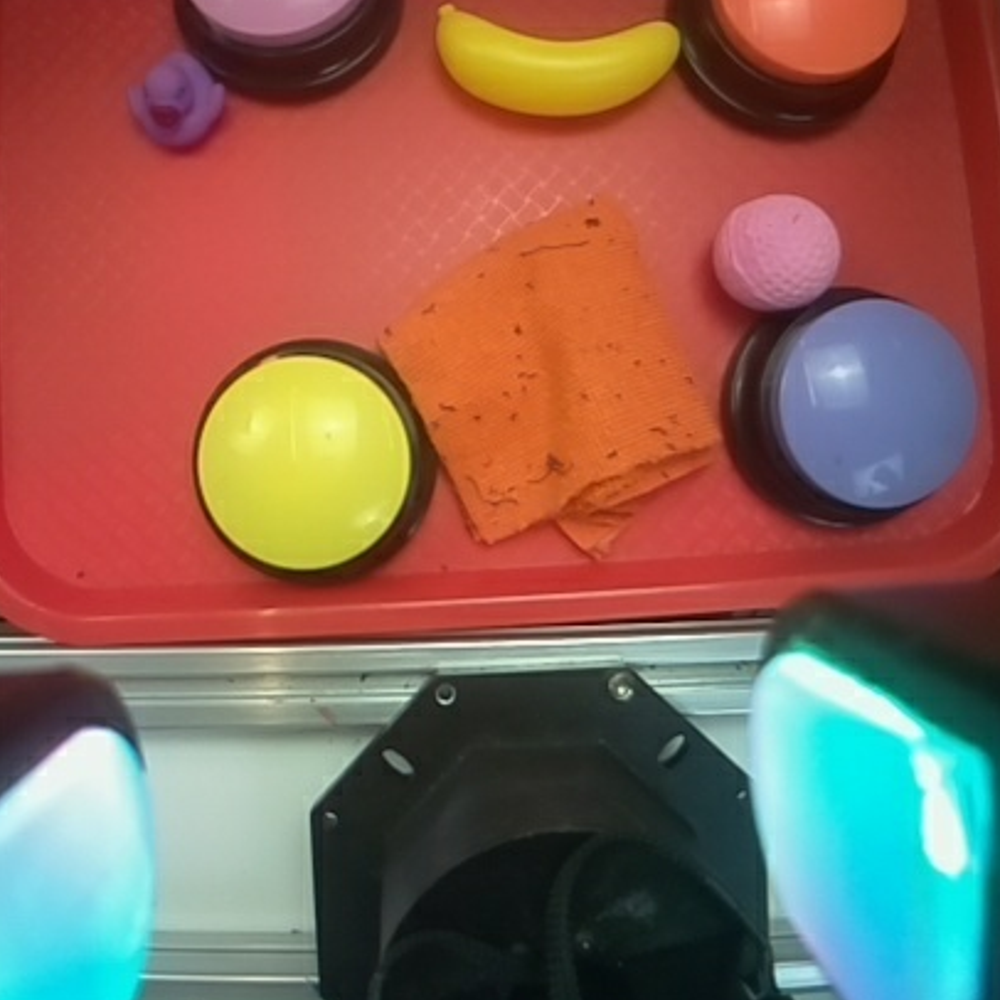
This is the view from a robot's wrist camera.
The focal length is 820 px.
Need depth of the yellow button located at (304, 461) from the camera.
Looks like 26.5 cm.
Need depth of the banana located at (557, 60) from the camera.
Looks like 28.5 cm.
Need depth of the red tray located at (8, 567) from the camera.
Looks like 29.0 cm.
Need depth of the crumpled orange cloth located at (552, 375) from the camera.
Looks like 28.3 cm.
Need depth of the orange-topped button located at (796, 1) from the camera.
Looks like 27.3 cm.
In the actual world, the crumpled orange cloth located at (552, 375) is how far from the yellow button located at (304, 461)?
~9.0 cm
